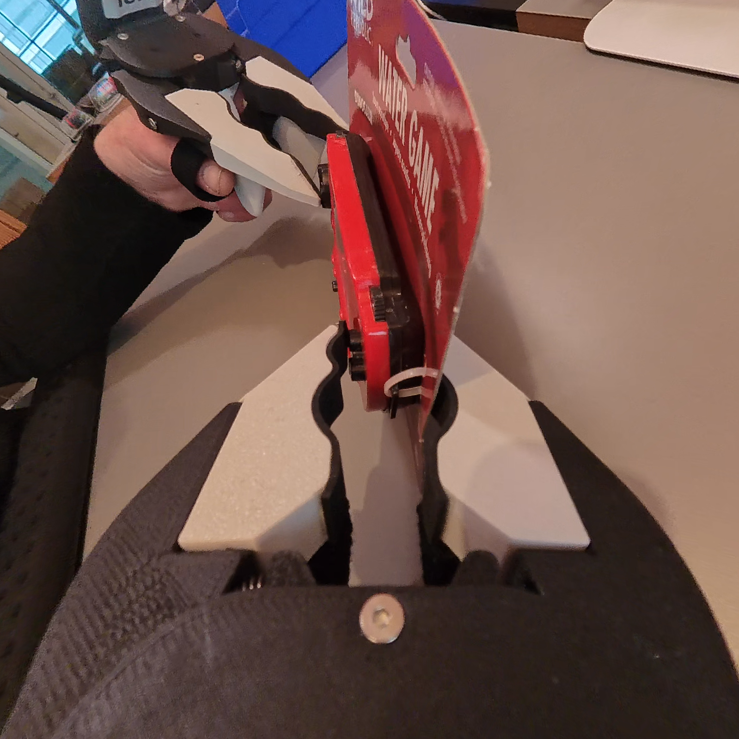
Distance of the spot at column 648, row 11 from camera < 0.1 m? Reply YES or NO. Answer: NO
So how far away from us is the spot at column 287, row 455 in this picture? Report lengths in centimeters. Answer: About 8 cm.
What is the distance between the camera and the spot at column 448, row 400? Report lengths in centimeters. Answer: Looks like 10 cm.
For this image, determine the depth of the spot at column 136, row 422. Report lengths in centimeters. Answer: That's 34 cm.
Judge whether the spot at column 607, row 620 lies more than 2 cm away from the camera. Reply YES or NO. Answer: YES
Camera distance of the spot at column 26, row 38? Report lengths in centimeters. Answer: I'd estimate 432 cm.
